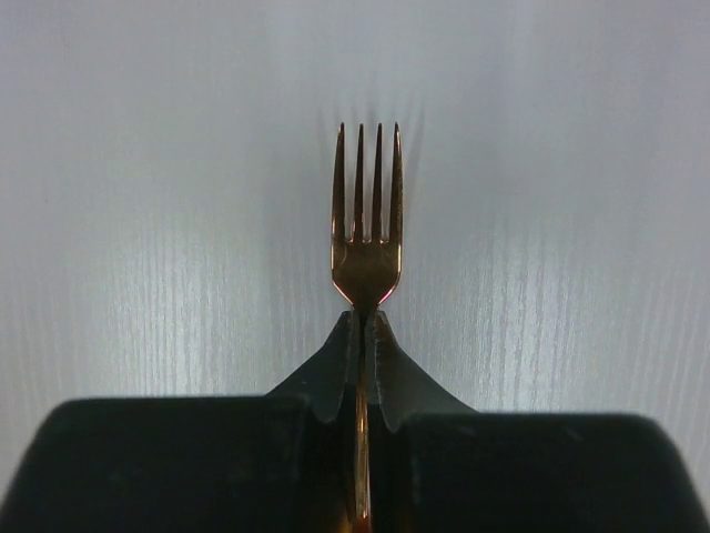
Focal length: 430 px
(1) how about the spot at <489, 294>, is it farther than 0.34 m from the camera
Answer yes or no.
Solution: no
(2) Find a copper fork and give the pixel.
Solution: <362, 241>
